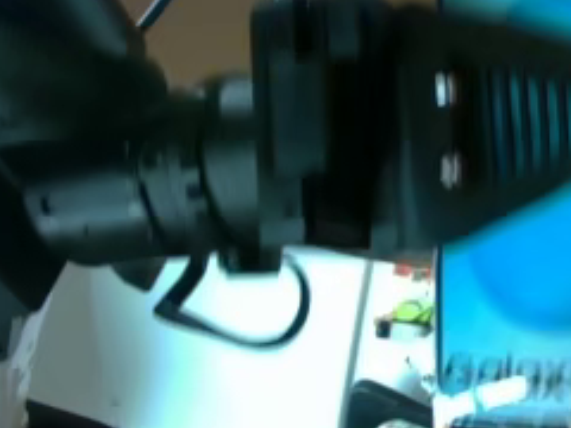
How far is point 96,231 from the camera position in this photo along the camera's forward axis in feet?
0.821

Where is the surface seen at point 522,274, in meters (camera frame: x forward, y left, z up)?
(0.200, -0.064, -0.016)

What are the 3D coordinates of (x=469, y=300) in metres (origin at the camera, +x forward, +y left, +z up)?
(0.208, -0.051, -0.024)

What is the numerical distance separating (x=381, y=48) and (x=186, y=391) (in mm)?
2868

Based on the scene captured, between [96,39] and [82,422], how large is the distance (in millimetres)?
332

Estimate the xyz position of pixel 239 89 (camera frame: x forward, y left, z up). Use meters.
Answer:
(0.224, 0.012, 0.035)

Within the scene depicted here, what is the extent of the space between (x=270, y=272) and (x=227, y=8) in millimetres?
729

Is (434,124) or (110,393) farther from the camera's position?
(110,393)

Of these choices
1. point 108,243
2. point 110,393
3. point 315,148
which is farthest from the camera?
point 110,393

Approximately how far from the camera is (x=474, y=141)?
0.197 meters

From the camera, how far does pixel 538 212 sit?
7.82 inches

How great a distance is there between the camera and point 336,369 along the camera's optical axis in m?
2.779

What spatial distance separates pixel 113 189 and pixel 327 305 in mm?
2509

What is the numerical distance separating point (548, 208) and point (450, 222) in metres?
0.028

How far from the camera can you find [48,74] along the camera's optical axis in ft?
0.737

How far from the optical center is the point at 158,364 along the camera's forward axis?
116.32 inches

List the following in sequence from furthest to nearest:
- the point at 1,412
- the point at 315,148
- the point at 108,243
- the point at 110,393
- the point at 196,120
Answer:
the point at 110,393
the point at 1,412
the point at 108,243
the point at 196,120
the point at 315,148

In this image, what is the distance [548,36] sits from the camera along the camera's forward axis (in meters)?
0.190

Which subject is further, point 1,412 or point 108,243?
point 1,412

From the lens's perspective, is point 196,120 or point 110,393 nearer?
point 196,120

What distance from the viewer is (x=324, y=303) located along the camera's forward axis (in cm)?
271.9

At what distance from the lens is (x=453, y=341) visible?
21.2cm
